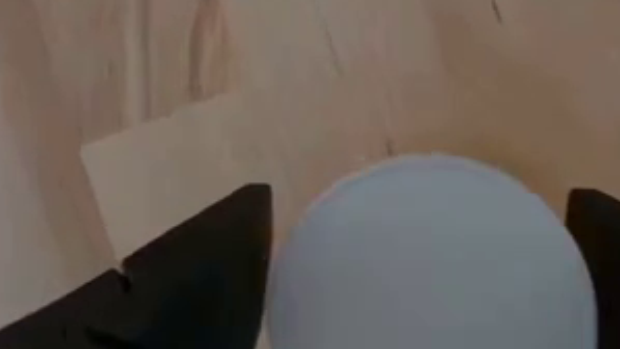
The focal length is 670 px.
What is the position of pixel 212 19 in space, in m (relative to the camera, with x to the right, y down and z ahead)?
(-0.024, -0.038, 0.165)

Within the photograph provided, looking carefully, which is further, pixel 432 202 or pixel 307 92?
pixel 307 92

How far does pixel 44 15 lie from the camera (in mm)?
173

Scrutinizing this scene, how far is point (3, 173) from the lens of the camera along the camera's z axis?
178 millimetres

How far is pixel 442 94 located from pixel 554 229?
0.070 metres

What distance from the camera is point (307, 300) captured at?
9.6cm

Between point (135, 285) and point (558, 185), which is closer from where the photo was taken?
point (135, 285)

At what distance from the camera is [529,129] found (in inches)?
6.01

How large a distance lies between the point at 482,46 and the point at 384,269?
0.262 ft

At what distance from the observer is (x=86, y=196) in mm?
174

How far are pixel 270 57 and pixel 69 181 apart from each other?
0.196ft

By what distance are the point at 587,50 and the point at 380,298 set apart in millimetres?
90

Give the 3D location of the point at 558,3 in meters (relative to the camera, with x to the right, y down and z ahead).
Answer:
(0.058, -0.040, 0.149)

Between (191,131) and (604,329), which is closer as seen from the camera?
(604,329)

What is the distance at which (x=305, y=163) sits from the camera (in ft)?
0.534

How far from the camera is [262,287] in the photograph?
0.101 meters

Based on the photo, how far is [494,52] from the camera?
0.153 meters

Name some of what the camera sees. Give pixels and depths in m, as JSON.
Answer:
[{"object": "white cap", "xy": [428, 320], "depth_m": 0.092}]
